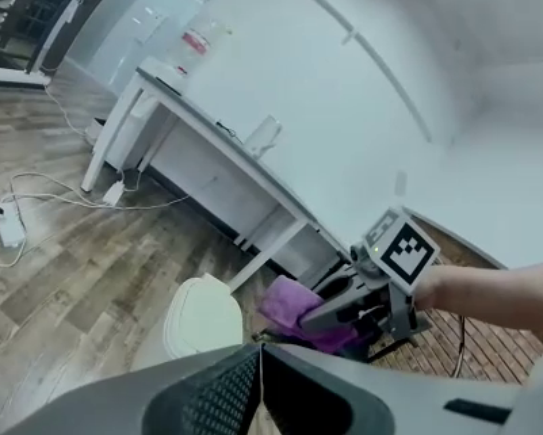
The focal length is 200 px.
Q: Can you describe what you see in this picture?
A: A tilted view of a room shows a white-legged table against a pale wall, cables on a wood-look floor, a pale rounded container, and a person's arm by a gripper device with a black-and-white square marker.
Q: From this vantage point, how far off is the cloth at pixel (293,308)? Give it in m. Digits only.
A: 0.26
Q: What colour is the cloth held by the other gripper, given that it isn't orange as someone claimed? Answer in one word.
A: Purple
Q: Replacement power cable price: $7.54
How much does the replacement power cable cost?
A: The replacement power cable costs $7.54.
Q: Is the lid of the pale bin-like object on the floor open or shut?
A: The lid looks shut.
